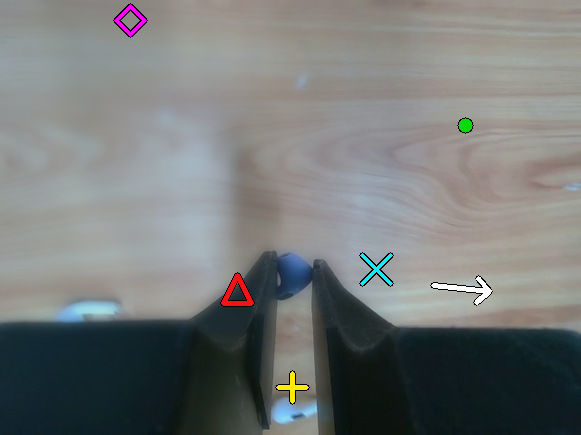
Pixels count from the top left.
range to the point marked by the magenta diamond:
14.9 centimetres
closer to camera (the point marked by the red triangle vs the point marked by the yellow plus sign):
the point marked by the red triangle
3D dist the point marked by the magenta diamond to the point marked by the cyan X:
16.9 centimetres
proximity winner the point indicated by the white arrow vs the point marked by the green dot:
the point marked by the green dot
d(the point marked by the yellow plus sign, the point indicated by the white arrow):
13.5 centimetres
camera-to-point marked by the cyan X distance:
20.1 centimetres
